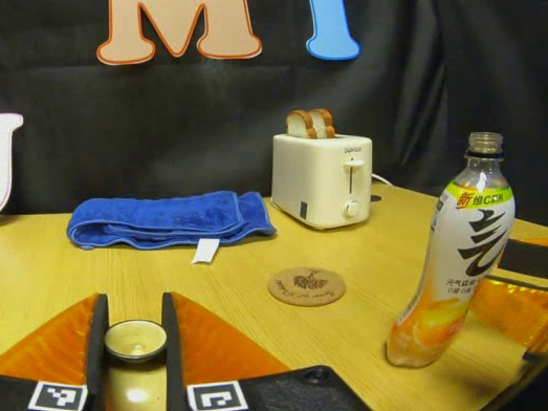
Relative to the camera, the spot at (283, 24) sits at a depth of 73.1 cm.
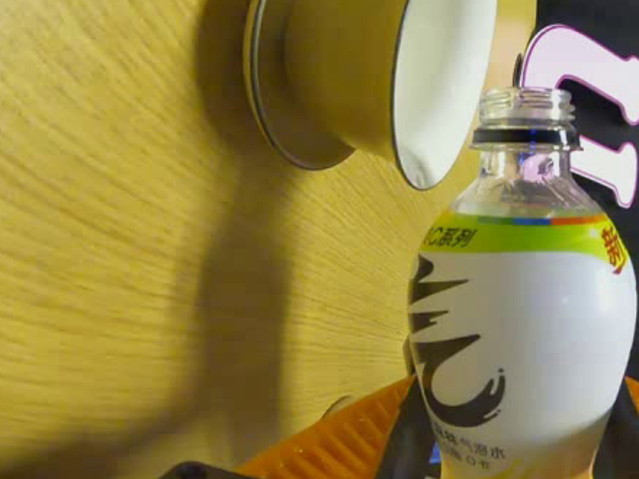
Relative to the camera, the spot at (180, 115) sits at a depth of 12.1 cm.
